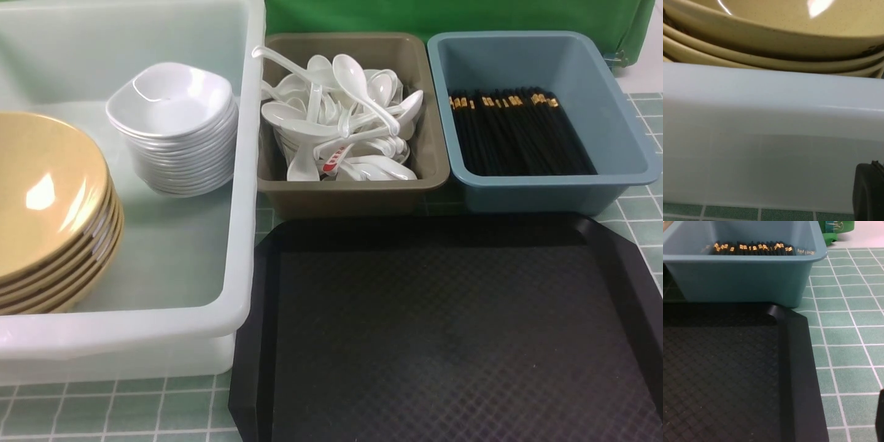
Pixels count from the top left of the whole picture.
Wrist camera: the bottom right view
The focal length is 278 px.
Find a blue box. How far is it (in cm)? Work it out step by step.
Position in the image: (742, 282)
Edges: (665, 264), (812, 264)
Apparent size = 812 - 665 = 147 px
True size ≈ 17.6 cm
Distance = focal length · true size / apparent size = 278 · 17.6 / 147 = 33.3 cm
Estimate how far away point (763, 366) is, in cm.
29.9
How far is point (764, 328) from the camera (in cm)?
35.2
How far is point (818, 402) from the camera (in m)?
0.239
